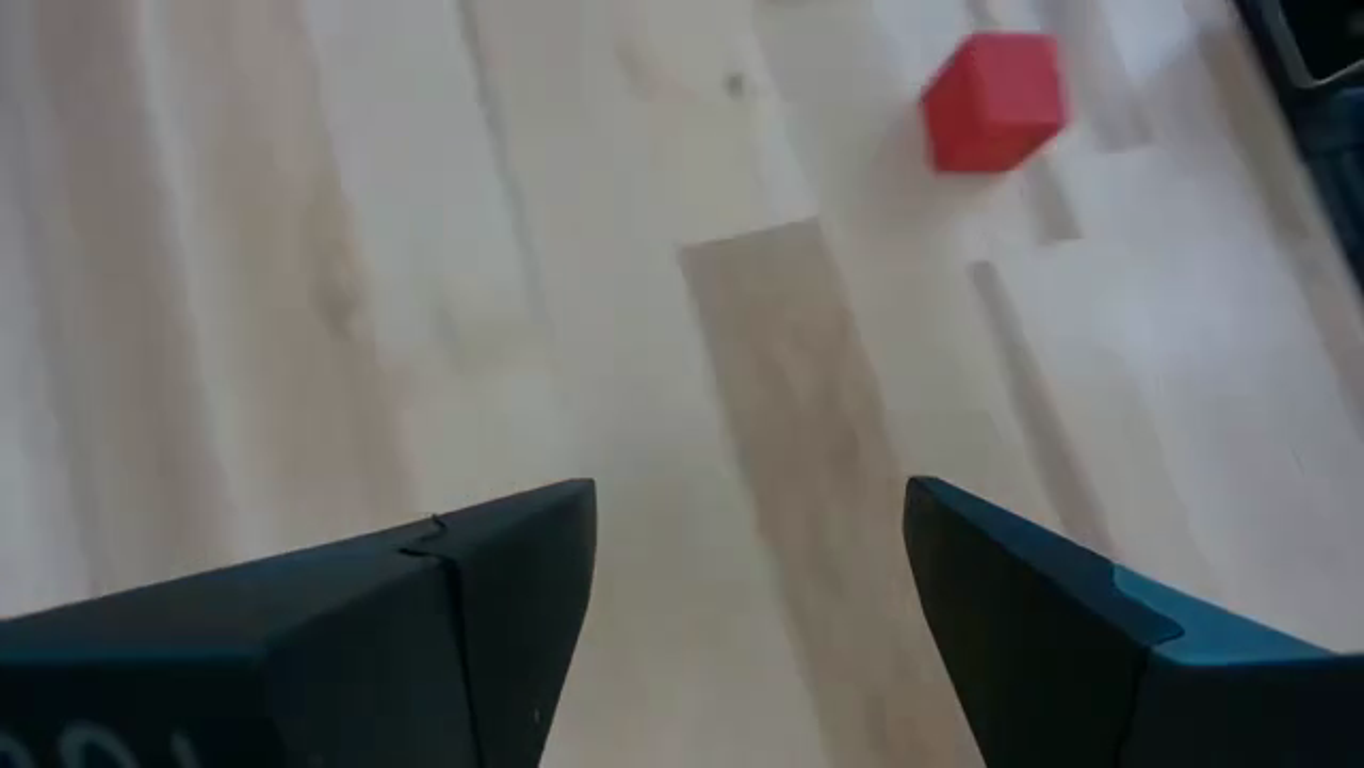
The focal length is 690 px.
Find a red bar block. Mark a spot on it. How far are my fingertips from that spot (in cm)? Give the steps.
Where the fingertips would meet: at (753, 512), depth ≈ 11.0 cm
Red bar block: at (992, 103), depth ≈ 19.7 cm
Forward = object depth − fingertip depth = 19.7 − 11.0 = 8.7 cm
Right of the fingertips ≈ 7.7 cm
Down from the fingertips ≈ -10.2 cm
Total distance = √(forward² + right² + down²) = √(8.7² + 7.7² + (-10.2)²) = 15.5 cm
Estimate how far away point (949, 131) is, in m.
0.215
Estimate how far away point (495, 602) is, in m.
0.068
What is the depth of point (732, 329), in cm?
20.4
